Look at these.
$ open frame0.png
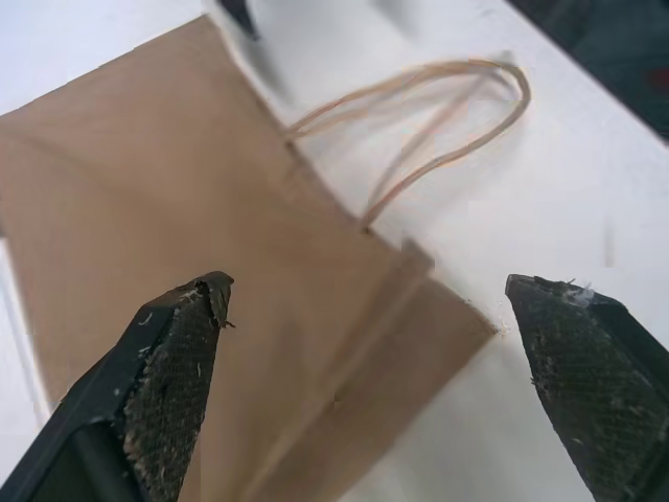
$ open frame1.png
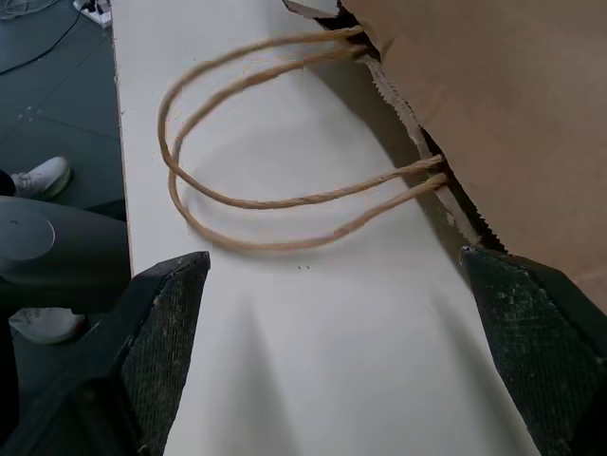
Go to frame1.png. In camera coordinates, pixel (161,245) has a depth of 16.4 cm.
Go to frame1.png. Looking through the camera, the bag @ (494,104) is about 13.9 cm away.
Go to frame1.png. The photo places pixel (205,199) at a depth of 17.4 cm.
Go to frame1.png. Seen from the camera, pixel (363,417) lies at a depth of 13.0 cm.
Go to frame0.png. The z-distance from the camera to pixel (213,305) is 9.4 cm.
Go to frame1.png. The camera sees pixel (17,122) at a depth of 100.2 cm.
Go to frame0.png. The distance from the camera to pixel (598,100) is 17.4 cm.
